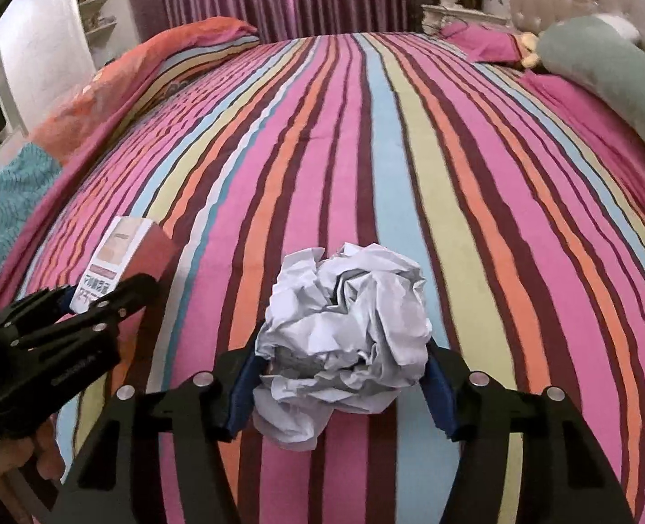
At what distance from the camera does the spot at (527, 234) appear, in millimeters?
=> 170
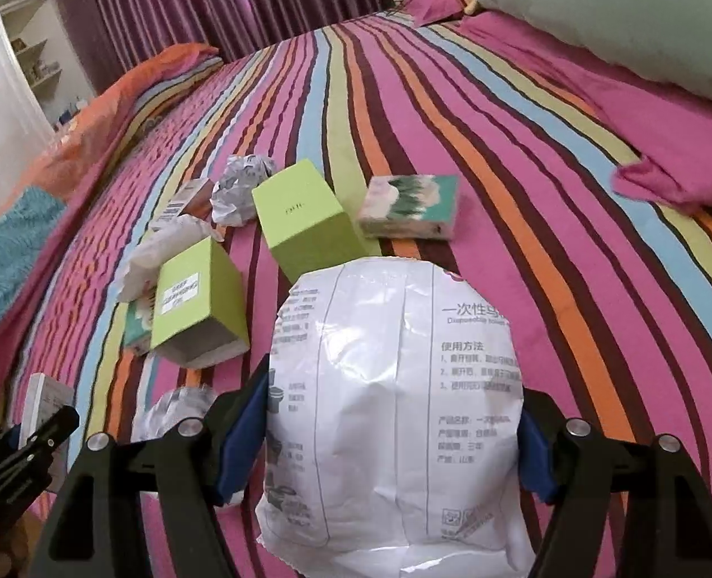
At what distance from the camera does the spot at (606, 98) appear, in millimeters?
=> 245
